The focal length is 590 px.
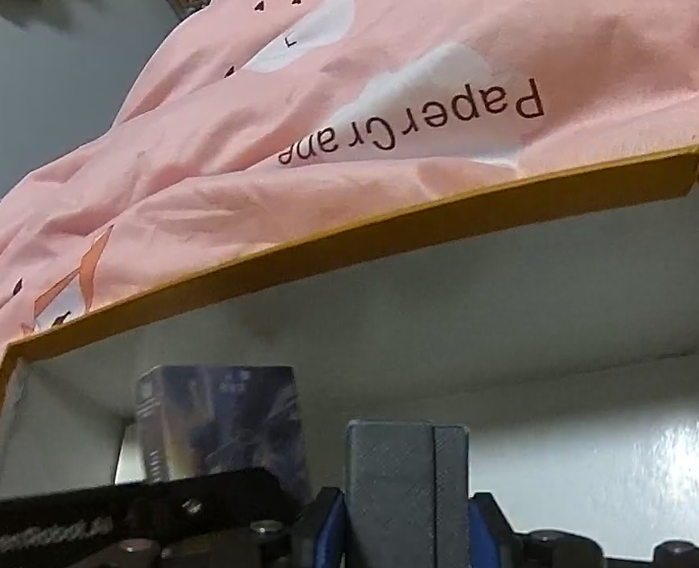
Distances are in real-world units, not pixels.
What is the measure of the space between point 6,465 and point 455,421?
20.7 centimetres

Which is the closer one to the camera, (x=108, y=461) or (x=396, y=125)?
(x=108, y=461)

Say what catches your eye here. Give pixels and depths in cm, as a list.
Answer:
- dark grey textured box (408,512): 13.1 cm

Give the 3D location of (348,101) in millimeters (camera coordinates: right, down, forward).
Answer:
(-2, -120, 384)

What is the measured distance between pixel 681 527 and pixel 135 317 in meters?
0.222

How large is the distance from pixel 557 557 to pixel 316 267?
127mm

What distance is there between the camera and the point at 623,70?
0.284 m

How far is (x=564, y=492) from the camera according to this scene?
0.690 feet

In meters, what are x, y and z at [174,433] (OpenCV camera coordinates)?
(-0.059, 0.048, 0.190)

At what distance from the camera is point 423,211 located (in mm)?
168

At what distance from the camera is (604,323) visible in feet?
0.658

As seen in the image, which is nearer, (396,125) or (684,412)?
(684,412)

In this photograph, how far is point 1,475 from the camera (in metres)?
0.231

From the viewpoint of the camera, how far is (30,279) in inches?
17.11

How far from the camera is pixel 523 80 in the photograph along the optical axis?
1.023ft

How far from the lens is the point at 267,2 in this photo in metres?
0.582

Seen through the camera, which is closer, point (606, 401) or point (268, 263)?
point (268, 263)

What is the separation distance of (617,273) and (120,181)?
0.372m
